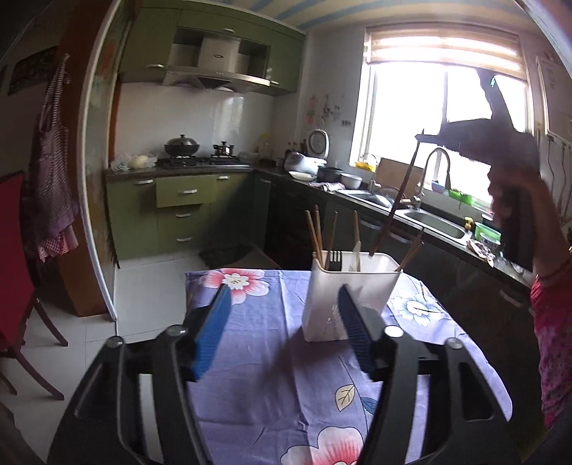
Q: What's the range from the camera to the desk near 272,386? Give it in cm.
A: Somewhere near 26.6 cm.
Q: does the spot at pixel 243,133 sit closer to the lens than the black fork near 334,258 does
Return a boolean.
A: false
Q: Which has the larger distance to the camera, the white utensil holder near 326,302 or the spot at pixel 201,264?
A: The spot at pixel 201,264, by depth.
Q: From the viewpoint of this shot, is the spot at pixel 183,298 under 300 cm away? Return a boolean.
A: true
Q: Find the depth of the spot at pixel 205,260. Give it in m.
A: The depth is 1.825 m.
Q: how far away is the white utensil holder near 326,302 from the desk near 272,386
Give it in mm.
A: About 153 mm.
